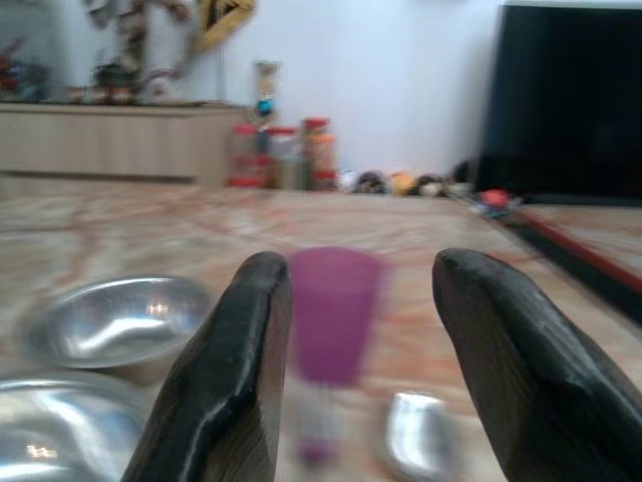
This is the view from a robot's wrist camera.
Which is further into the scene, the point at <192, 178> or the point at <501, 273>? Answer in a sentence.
From the camera's viewpoint, the farther of the point at <192, 178> and the point at <501, 273> is the point at <192, 178>.
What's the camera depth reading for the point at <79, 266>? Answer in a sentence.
In this image, the depth of the point at <79, 266> is roughly 0.460 m.
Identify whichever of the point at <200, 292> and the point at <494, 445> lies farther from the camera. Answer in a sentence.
In terms of distance to the camera, between the point at <200, 292> and the point at <494, 445> the larger belongs to the point at <200, 292>.
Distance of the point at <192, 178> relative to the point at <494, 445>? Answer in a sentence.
As the crow flies, the point at <494, 445> to the point at <192, 178> is 1.025 m.
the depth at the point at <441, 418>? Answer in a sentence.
The distance from the camera to the point at <441, 418> is 0.250 m.
